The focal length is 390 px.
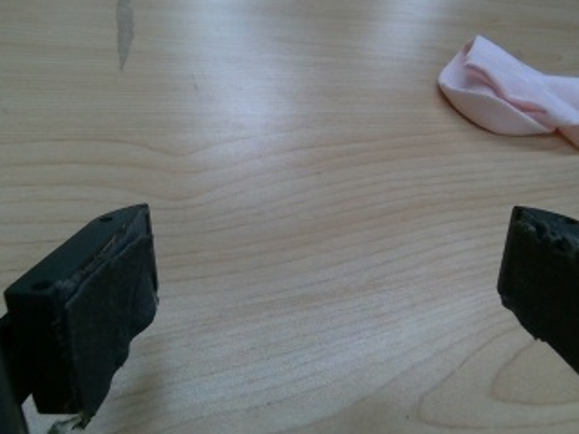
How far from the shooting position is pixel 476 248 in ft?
0.535

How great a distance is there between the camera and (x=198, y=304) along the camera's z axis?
0.123 metres

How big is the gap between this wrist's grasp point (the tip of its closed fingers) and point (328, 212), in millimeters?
47

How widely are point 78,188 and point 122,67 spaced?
8.5 centimetres

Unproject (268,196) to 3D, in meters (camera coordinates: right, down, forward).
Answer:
(-0.008, -0.008, 0.159)

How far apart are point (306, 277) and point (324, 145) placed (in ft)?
0.248

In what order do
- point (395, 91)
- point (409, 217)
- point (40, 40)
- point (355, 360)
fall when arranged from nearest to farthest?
point (355, 360) → point (409, 217) → point (40, 40) → point (395, 91)

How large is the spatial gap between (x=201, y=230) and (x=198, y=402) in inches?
2.30

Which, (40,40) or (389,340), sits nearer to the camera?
(389,340)

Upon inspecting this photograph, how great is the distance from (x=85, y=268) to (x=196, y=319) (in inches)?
2.28

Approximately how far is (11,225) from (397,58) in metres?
0.241

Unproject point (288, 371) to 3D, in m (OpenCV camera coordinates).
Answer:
(0.000, 0.045, 0.115)

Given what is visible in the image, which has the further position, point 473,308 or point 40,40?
point 40,40

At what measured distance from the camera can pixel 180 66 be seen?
0.681ft

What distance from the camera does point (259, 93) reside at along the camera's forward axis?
8.10 inches

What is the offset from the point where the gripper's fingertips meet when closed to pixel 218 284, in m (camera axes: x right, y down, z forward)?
(-0.032, 0.015, 0.015)

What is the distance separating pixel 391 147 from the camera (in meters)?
0.197

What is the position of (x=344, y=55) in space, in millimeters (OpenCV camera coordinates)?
(36, -105, 254)

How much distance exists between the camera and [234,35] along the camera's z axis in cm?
24.1

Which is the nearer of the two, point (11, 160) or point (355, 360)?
point (355, 360)

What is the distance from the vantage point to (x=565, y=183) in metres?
0.208

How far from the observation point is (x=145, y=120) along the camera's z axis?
174mm

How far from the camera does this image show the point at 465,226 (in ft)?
0.558

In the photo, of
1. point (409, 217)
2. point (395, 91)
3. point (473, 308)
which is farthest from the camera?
point (395, 91)

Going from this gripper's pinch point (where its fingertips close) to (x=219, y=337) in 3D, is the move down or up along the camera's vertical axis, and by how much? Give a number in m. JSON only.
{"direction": "down", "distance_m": 0.028}

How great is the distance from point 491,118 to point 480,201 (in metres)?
0.069

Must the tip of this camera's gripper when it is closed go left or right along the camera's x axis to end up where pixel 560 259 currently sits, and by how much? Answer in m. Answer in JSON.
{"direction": "right", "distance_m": 0.043}
